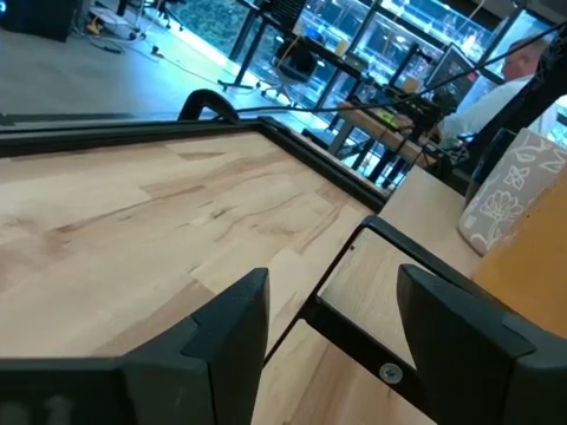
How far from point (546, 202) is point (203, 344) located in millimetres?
203

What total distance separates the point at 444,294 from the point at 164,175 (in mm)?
413

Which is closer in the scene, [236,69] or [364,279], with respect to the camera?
[364,279]

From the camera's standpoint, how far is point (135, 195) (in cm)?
38.8

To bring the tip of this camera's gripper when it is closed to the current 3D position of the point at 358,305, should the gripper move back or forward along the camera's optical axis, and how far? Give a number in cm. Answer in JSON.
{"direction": "forward", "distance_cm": 3.3}

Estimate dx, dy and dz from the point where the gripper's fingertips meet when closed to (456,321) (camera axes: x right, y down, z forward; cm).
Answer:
(1.9, 0.1, -3.7)

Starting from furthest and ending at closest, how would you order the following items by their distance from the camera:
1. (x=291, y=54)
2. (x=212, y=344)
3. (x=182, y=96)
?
(x=291, y=54) → (x=182, y=96) → (x=212, y=344)

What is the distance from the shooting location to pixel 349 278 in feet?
0.492

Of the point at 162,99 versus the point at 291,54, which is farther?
the point at 291,54

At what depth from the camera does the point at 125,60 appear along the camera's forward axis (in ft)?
10.199

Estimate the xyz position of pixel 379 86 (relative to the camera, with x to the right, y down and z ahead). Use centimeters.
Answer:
(84.0, -109.5, 331.0)

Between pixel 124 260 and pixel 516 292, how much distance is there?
273 millimetres

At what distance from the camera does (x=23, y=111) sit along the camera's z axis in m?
1.805

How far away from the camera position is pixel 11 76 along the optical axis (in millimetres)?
2011

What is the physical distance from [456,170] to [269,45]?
3.480 metres

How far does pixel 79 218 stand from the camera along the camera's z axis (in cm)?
32.2

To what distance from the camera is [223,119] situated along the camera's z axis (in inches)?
27.31

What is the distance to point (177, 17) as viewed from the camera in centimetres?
428.2

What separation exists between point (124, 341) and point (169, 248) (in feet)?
0.365

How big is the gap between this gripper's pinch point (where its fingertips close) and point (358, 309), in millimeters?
38

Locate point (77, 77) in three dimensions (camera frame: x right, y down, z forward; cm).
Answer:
(-127.6, -83.8, 240.5)

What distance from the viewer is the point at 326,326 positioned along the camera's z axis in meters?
0.138

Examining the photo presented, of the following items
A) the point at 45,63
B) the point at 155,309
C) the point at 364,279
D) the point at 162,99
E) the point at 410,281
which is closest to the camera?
the point at 410,281

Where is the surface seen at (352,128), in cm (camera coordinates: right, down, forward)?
(36.6, -44.6, 201.6)

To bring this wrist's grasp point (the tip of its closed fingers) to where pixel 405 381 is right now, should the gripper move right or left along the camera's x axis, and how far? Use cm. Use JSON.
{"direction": "right", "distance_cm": 2.8}

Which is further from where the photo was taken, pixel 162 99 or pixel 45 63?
pixel 162 99

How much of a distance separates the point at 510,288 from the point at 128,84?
2.956 meters
